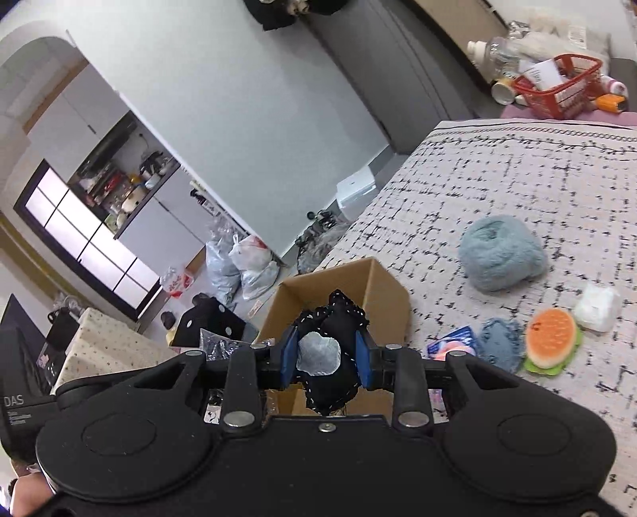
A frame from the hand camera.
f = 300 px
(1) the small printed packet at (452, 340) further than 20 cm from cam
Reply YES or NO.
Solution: YES
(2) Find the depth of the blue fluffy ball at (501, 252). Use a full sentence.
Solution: The camera depth at the blue fluffy ball at (501, 252) is 24.7 cm.
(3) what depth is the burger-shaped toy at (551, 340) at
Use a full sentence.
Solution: The z-distance from the camera to the burger-shaped toy at (551, 340) is 18.3 cm.
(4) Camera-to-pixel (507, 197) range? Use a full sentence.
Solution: The range from the camera to pixel (507, 197) is 34.7 cm.
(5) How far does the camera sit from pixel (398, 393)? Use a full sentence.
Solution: The distance between the lens and pixel (398, 393) is 6.9 cm.
